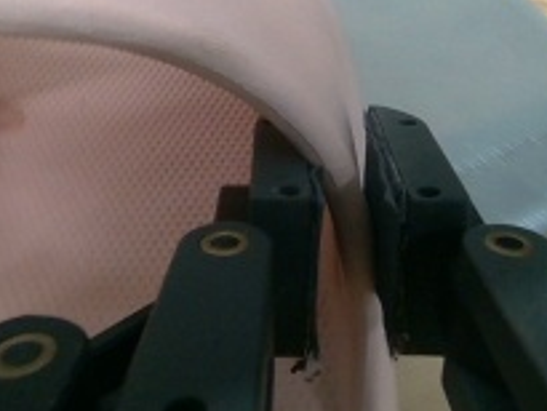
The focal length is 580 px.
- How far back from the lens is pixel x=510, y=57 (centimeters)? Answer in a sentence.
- The depth of pixel x=510, y=57 is 19.9 centimeters.
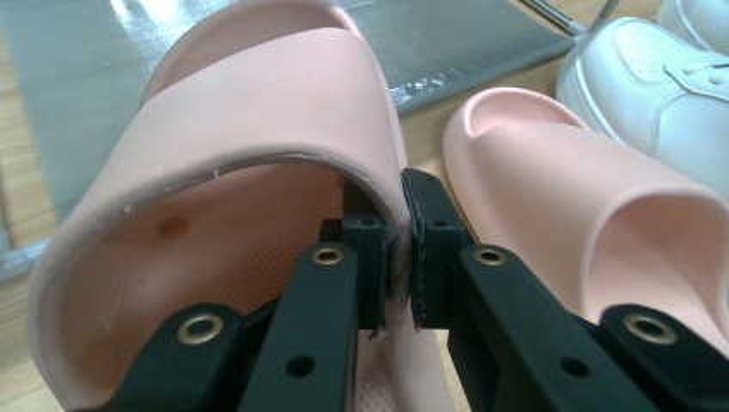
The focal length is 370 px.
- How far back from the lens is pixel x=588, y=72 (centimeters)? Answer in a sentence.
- The depth of pixel x=588, y=72 is 26.9 centimeters.
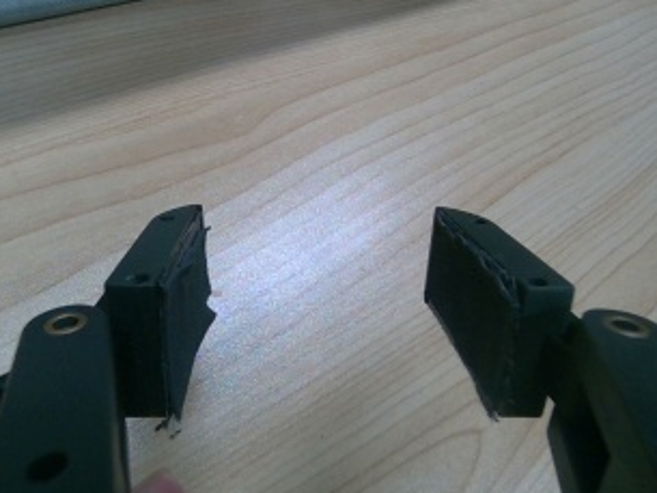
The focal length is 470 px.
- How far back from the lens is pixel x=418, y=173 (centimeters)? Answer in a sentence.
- The depth of pixel x=418, y=173 is 18.1 centimeters.
